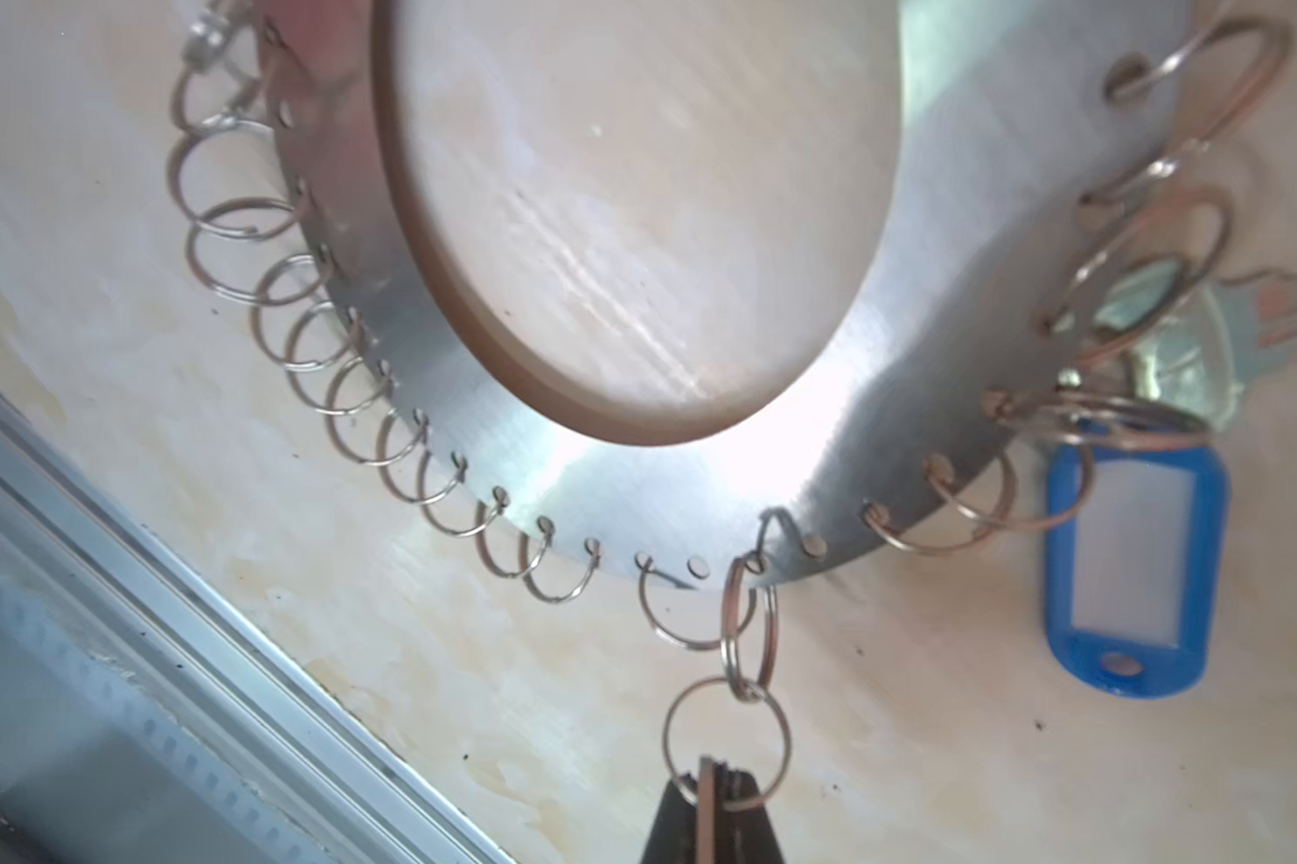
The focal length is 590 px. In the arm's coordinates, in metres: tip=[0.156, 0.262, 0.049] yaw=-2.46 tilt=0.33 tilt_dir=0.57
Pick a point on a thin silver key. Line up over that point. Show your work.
Thin silver key: pixel (708, 843)
Going straight down, the gripper lands at: (756, 649)
Offset right in the picture: about 0.005 m, ignoring height (the point only appears left of the landing spot because of the viewpoint)
Offset up in the picture: about 0.013 m, ignoring height (the point only appears below the landing spot because of the viewpoint)
Picture right, in the arm's axes = (cos(yaw), sin(yaw)) = (cos(-2.46), sin(-2.46)) = (-0.777, -0.630)
Picture up, in the arm's axes = (-sin(yaw), cos(yaw)) = (0.630, -0.777)
Move = offset right * picture right + offset up * picture up = 0.005 * (-0.777, -0.630) + 0.013 * (0.630, -0.777) = (0.004, -0.013) m
Goal = tip + move = (0.156, 0.262) + (0.004, -0.013) = (0.160, 0.249) m
Distance to move = sqrt(0.004^2 + (-0.013)^2) = 0.014 m
Already lined up (within 0.02 m)? 0.014 < 0.02, so yes
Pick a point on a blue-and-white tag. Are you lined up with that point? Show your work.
Blue-and-white tag: pixel (1137, 561)
Going straight down, the gripper lands at: (756, 649)
Offset right in the picture: about 0.062 m
Offset up in the picture: about 0.033 m
Picture right, in the arm's axes = (cos(yaw), sin(yaw)) = (cos(-2.46), sin(-2.46)) = (-0.777, -0.630)
Picture up, in the arm's axes = (-sin(yaw), cos(yaw)) = (0.630, -0.777)
Move = offset right * picture right + offset up * picture up = 0.062 * (-0.777, -0.630) + 0.033 * (0.630, -0.777) = (-0.027, -0.065) m
Goal = tip + move = (0.156, 0.262) + (-0.027, -0.065) = (0.129, 0.197) m
Distance to move = sqrt((-0.027)^2 + (-0.065)^2) = 0.070 m
Lined up (within 0.02 m)? 0.070 >= 0.02, so no
